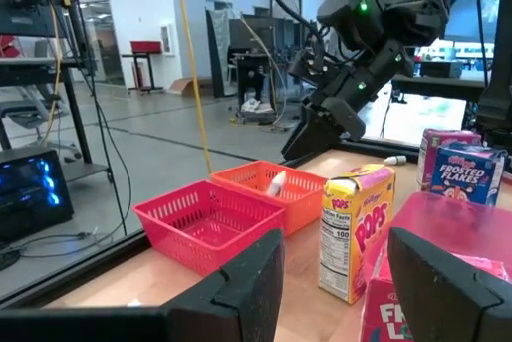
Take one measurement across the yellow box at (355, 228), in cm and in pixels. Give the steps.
True size ~ 13.1 cm
Edge pixels: (350, 303), (360, 167)
Size in the image = sqrt((360 - 350)**2 + (303 - 167)**2) = 136 px
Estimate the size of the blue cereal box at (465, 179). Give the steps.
True size ~ 6.7 cm
Edge pixels: (462, 199), (473, 145)
Size in the image = sqrt((473 - 462)**2 + (199 - 145)**2) = 55 px
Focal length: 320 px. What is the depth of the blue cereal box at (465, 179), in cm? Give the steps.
Depth = focal length * true size / size in the image = 320 * 6.7 / 55 = 39.0 cm
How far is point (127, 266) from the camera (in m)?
0.363
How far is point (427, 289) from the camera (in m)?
0.078
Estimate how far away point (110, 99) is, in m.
5.245
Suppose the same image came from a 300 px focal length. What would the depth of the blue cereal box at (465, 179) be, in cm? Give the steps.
Depth = focal length * true size / size in the image = 300 * 6.7 / 55 = 36.5 cm
